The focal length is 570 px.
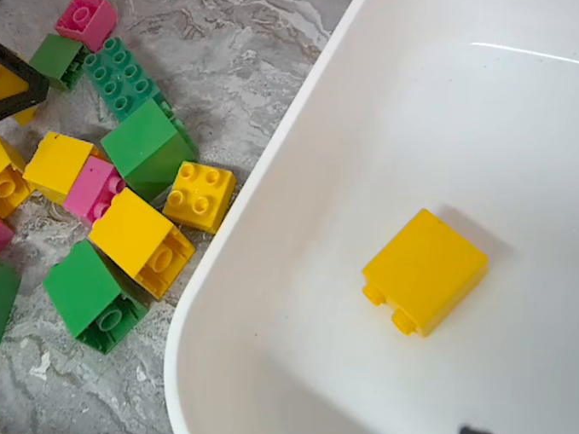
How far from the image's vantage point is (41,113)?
37.6 centimetres

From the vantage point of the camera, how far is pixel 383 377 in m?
0.261

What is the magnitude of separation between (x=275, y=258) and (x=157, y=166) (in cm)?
9.1

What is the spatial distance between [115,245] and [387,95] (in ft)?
0.510

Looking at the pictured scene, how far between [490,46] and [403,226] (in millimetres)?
98

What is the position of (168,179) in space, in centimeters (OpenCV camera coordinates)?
(-7.1, -2.0, 32.1)

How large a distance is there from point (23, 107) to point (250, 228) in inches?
7.61

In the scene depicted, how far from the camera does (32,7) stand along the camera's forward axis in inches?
16.88

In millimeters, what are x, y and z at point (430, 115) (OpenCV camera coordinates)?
(66, -49, 301)

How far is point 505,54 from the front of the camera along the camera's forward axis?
0.989 feet

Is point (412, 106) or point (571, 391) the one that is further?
point (412, 106)

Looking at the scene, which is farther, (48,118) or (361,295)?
(48,118)

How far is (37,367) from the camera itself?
301mm

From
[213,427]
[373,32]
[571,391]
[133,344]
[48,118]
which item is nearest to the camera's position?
[213,427]

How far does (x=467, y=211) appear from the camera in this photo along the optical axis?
0.280 metres

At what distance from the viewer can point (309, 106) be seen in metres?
0.249

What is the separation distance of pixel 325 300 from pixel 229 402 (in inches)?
2.59

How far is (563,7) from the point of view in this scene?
27.5cm

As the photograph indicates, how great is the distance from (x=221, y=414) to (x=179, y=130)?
0.141 meters

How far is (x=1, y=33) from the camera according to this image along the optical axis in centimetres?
42.4

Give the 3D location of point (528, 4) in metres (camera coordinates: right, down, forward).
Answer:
(0.106, -0.093, 0.281)

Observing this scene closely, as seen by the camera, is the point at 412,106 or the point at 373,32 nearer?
the point at 373,32

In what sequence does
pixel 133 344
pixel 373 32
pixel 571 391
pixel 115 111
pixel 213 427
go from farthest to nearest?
pixel 115 111 → pixel 133 344 → pixel 373 32 → pixel 571 391 → pixel 213 427
